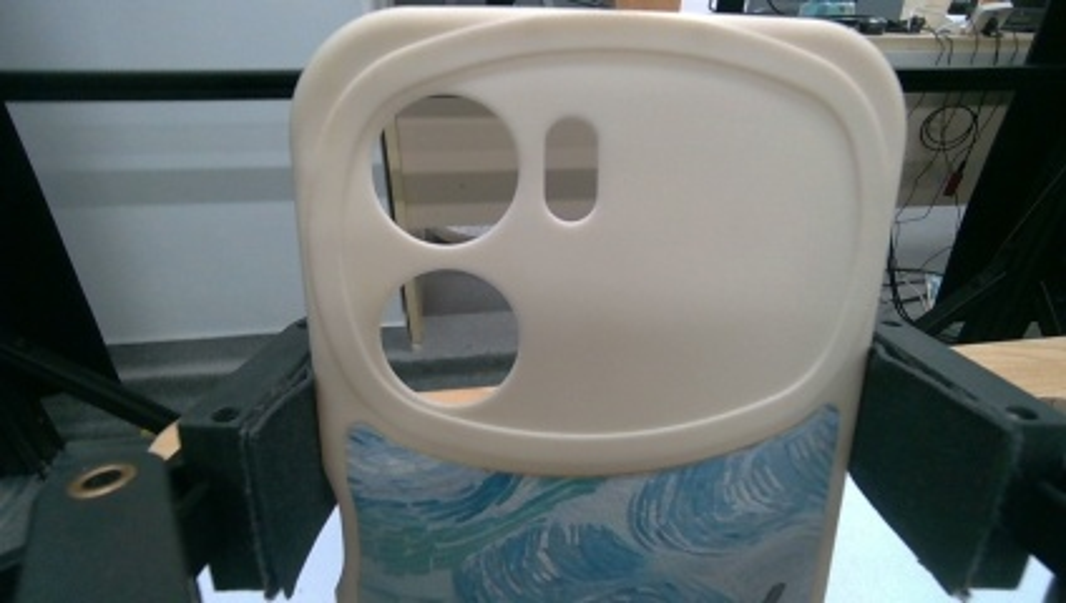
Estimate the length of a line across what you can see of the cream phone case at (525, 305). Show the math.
Actual span ≈ 7.6 cm
Endpoints: (307, 305), (876, 305)
Span in the image = 876 - 307 = 569 px
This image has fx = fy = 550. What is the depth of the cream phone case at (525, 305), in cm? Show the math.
Distance from the camera = focal length * actual span / span in the image = 550 * 7.6 / 569 = 7.3 cm
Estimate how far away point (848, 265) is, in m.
0.070
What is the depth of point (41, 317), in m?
0.993
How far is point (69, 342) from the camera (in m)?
1.031
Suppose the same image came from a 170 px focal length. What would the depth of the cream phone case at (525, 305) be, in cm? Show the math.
Distance from the camera = focal length * actual span / span in the image = 170 * 7.6 / 569 = 2.3 cm
